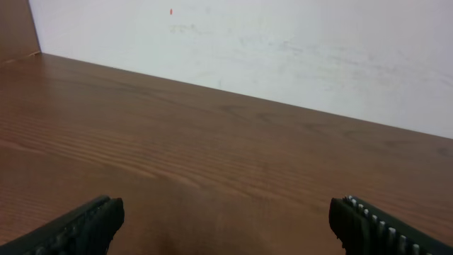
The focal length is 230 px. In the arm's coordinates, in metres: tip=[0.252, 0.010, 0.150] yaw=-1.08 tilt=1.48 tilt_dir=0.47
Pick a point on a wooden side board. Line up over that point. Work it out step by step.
Wooden side board: pixel (227, 165)
Spot straight below the gripper: below the image
Error right in the image ≈ 0.032 m
Error up in the image ≈ 0.234 m
Image right, in the arm's axes = (cos(yaw), sin(yaw)) = (cos(-1.08), sin(-1.08)) = (0.471, -0.882)
Image up, in the arm's axes = (-sin(yaw), cos(yaw)) = (0.882, 0.471)
Move = error right * image right + error up * image up = 0.032 * (0.471, -0.882) + 0.234 * (0.882, 0.471) = (0.221, 0.082) m
Goal = tip + move = (0.252, 0.010) + (0.221, 0.082) = (0.473, 0.092) m
Length of the move = sqrt(0.221^2 + 0.082^2) = 0.236 m
Lined up before moving (within 0.02 m)? 0.236 >= 0.02, so no
